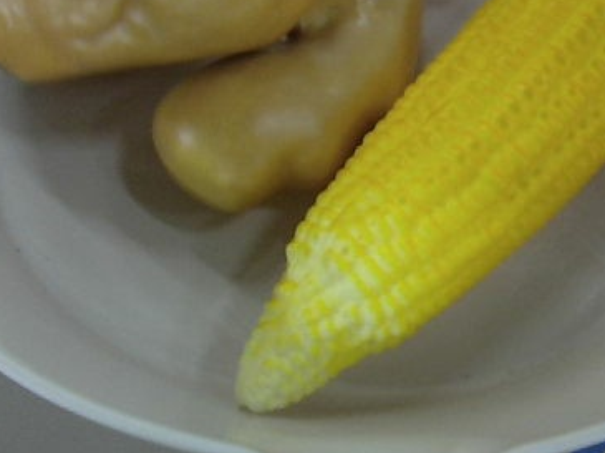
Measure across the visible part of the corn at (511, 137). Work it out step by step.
Actual size: about 4.2 cm
Edges: (432, 63), (575, 197)
Size in the image = sqrt((575 - 432)^2 + (197 - 63)^2) = 196 px
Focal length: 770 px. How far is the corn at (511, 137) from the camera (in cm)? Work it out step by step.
Distance = focal length * actual size / size in the image = 770 * 4.2 / 196 = 16.5 cm
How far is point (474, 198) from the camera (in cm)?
15.4
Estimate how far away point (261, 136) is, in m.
0.170
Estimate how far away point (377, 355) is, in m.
0.176
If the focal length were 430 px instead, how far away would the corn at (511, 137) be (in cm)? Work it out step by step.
Distance = focal length * actual size / size in the image = 430 * 4.2 / 196 = 9.2 cm
